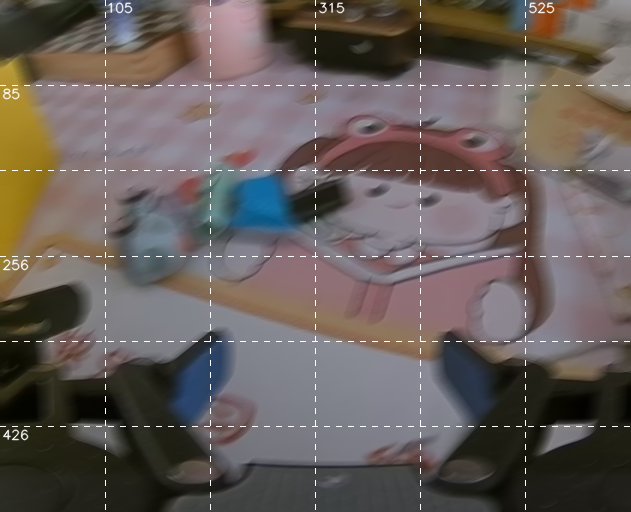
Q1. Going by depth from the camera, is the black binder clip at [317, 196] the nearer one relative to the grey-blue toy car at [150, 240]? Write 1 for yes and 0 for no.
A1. 0

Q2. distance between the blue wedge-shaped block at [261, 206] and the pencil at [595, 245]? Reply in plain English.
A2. The distance separating the blue wedge-shaped block at [261, 206] and the pencil at [595, 245] is roughly 8.5 inches.

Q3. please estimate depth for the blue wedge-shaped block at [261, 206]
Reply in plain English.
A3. The blue wedge-shaped block at [261, 206] appears at a camera distance of 11.0 inches.

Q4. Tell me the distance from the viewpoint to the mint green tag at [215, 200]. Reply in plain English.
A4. Measured from the camera, the mint green tag at [215, 200] is 11.4 inches away.

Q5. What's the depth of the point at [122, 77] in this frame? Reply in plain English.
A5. The camera sees the point at [122, 77] at a depth of 18.8 inches.

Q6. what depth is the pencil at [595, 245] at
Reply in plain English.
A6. The image puts the pencil at [595, 245] at a depth of 10.1 inches.

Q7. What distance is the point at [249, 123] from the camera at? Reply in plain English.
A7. The estimated depth of the point at [249, 123] from the camera is 15.5 inches.

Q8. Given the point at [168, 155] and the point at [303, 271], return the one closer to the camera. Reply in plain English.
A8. Between the point at [303, 271] and the point at [168, 155], the nearer to the camera turns out to be the point at [303, 271].

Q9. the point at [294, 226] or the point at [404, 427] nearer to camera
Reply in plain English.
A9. The point at [294, 226] and the point at [404, 427] differ in depth, and the closer of them is the point at [404, 427].

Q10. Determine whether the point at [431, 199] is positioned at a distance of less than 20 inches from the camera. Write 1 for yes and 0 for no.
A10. 1

